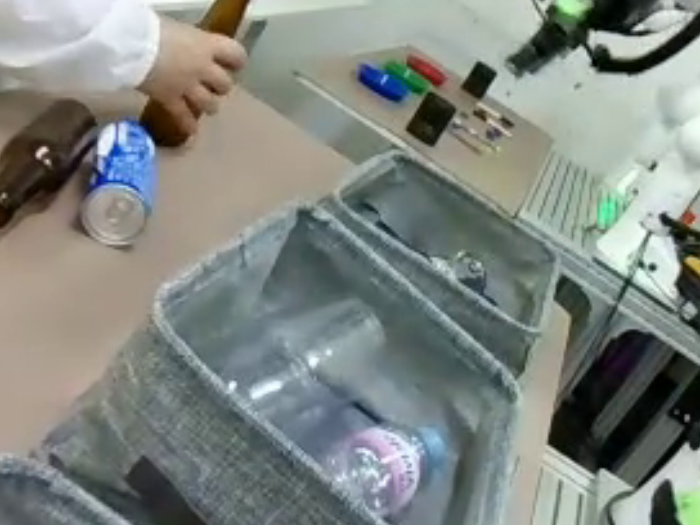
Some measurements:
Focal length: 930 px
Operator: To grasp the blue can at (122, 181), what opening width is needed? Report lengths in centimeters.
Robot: Around 5.2 centimetres, I'd say.
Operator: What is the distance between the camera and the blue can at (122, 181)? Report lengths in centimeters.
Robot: 69.2 centimetres, roughly.
